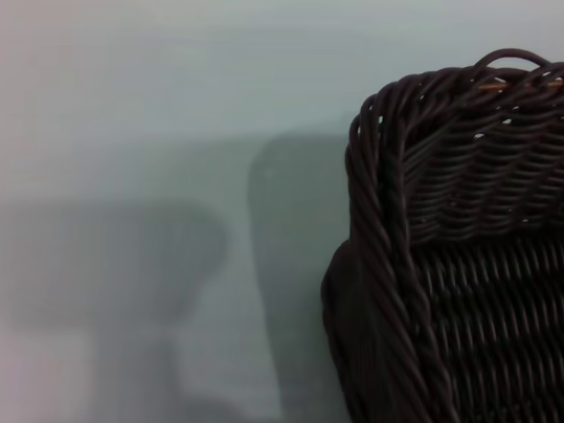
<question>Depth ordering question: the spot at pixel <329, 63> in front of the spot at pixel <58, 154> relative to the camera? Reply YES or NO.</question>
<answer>NO</answer>
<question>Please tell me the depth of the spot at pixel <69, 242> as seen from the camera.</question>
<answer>337 mm</answer>
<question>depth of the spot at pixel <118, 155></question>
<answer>363 mm</answer>
